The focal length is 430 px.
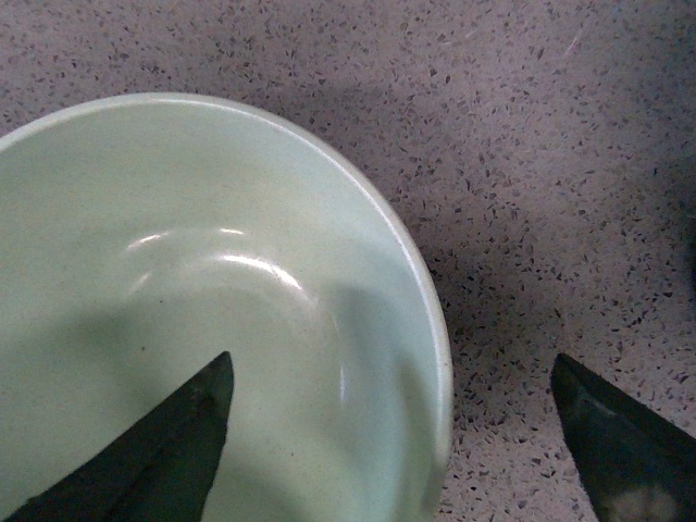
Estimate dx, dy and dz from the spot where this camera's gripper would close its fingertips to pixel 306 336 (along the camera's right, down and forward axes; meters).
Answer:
(-0.021, 0.000, 0.038)

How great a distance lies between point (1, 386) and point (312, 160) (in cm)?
10.4

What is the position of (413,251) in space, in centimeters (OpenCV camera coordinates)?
(1.3, -0.3, 8.5)

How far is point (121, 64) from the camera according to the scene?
0.522 feet

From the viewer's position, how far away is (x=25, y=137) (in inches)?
3.54

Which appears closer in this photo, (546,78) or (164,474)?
(164,474)

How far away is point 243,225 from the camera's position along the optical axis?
5.28 inches

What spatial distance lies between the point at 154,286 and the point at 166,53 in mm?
87

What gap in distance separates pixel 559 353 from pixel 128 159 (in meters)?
0.132

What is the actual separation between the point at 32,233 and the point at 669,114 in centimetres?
19.8

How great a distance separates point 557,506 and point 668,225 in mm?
95

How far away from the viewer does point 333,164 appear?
3.53 inches

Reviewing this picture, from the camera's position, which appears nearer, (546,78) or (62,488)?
(62,488)

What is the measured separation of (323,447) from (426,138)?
10.6 cm

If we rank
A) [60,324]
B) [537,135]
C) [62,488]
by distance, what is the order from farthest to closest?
[537,135], [60,324], [62,488]

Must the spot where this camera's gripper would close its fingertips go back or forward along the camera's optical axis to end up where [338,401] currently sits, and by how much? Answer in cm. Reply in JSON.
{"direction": "forward", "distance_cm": 3.4}

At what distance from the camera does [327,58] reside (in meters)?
0.156

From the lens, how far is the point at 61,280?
0.122 meters

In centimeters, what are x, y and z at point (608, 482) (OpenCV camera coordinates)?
(5.2, 4.3, 8.5)

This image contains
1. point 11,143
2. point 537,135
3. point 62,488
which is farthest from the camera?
point 537,135

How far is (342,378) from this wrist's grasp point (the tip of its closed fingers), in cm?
3.9

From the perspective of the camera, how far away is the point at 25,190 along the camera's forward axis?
0.099 m

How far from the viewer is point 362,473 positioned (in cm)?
13.0

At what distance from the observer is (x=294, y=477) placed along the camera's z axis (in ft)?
0.430

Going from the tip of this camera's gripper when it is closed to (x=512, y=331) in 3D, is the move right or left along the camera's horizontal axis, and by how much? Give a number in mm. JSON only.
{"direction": "right", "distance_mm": 44}

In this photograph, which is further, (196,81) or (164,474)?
(196,81)

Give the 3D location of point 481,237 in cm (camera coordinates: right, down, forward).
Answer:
(4.3, -0.9, 14.2)
